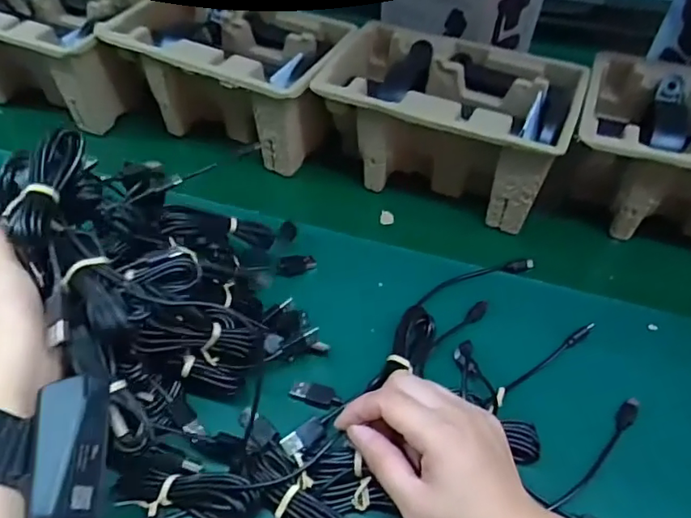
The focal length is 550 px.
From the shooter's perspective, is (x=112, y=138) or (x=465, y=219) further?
(x=112, y=138)

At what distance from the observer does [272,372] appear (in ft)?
1.353

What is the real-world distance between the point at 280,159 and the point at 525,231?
0.251 metres

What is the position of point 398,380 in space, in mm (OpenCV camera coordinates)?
(32, 73, 331)

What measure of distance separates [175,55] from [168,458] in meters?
0.365

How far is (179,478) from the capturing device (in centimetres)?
34.3

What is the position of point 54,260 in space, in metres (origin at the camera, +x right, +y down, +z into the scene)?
(-0.175, 0.001, 0.332)

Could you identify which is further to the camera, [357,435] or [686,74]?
[686,74]

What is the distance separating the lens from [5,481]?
0.264m

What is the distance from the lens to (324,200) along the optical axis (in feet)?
2.024

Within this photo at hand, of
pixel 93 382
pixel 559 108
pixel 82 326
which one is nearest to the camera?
pixel 93 382

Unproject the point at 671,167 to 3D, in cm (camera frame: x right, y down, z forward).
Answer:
(26.0, -7.3, 44.0)

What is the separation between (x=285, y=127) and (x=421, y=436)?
1.076 ft

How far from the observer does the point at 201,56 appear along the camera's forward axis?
1.685 ft

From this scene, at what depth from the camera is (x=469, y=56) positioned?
0.533 metres

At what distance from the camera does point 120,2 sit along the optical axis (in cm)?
59.9

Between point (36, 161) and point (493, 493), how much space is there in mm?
338

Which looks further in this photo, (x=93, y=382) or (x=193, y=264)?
(x=193, y=264)

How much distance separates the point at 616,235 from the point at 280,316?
0.319 m

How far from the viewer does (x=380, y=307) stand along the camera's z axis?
460 mm

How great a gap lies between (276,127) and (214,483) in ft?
1.053

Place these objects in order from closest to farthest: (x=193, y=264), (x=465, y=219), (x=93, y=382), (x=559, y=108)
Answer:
(x=93, y=382) → (x=193, y=264) → (x=559, y=108) → (x=465, y=219)

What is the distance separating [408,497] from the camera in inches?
11.63
